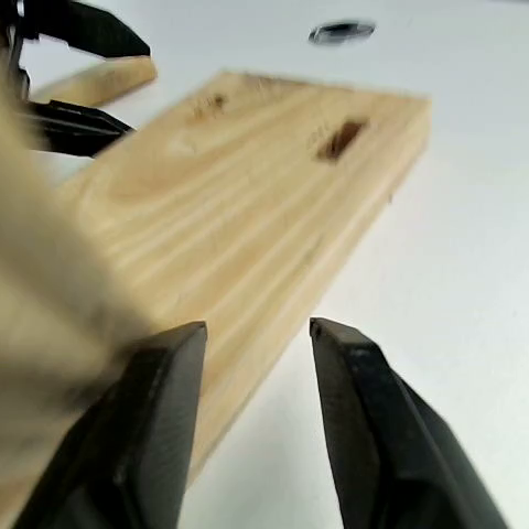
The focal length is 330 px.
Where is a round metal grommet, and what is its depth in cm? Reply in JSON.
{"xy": [341, 32], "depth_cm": 28.6}
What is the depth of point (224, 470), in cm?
10.8
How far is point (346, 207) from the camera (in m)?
0.143
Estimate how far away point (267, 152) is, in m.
0.171
